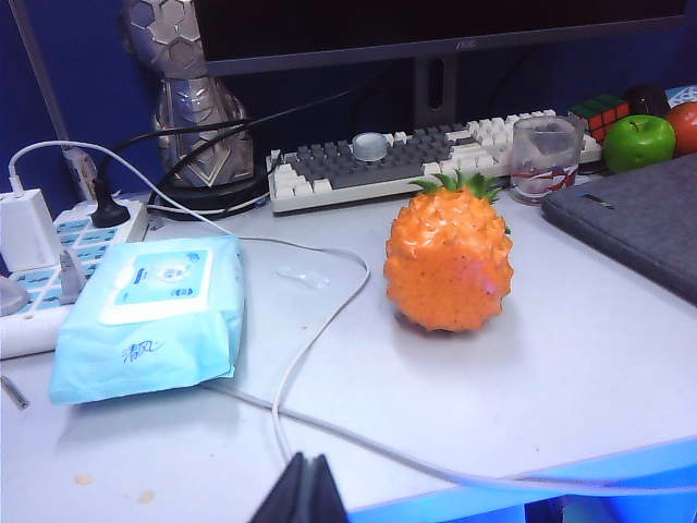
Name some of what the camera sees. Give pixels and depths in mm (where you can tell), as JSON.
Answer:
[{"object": "light-blue wipes packet", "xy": [153, 316], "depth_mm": 353}, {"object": "white cable", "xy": [316, 337]}, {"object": "pineapple", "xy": [449, 258], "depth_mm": 343}, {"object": "keyboard", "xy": [415, 157], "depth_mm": 669}]

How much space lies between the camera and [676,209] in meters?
0.507

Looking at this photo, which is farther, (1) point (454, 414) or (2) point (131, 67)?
(2) point (131, 67)

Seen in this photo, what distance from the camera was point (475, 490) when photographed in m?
0.273

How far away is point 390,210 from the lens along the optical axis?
2.051ft

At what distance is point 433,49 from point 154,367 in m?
0.491

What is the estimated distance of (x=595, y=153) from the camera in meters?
0.661

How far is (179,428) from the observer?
12.95 inches

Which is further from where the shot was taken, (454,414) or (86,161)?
(86,161)

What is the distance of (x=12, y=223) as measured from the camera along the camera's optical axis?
1.489ft

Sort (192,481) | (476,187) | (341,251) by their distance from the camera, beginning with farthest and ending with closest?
(341,251) > (476,187) > (192,481)

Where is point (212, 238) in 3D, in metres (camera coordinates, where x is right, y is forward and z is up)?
(-0.141, 0.483, 0.024)

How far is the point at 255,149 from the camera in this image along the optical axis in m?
0.740

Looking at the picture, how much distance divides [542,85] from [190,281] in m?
0.658

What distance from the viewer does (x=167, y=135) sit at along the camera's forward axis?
0.623 metres

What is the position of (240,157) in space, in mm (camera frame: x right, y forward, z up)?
(-157, 661, 141)

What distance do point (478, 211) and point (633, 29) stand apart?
1.563 ft

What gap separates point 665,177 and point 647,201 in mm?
71
